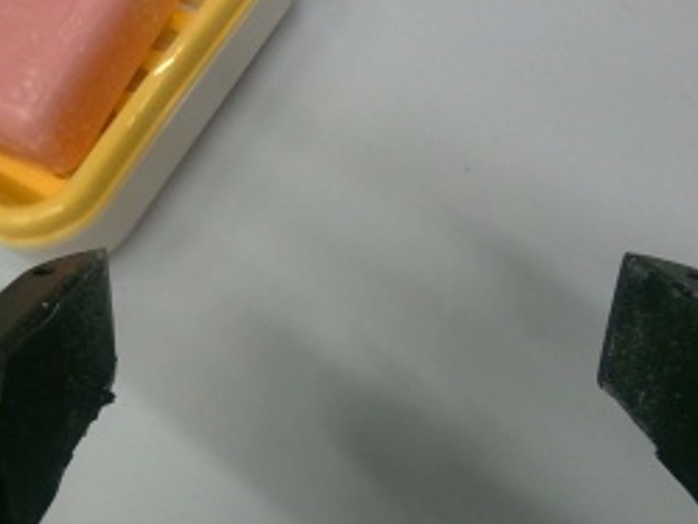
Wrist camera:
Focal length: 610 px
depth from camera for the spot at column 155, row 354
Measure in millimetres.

169 millimetres

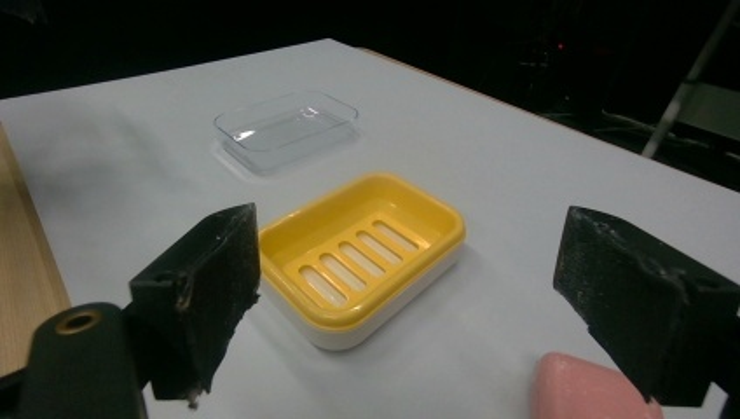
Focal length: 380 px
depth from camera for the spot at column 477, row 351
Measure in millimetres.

223 millimetres

